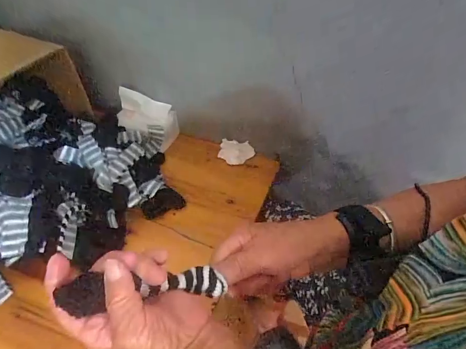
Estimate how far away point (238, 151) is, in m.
0.724
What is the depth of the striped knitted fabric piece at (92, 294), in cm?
26.7
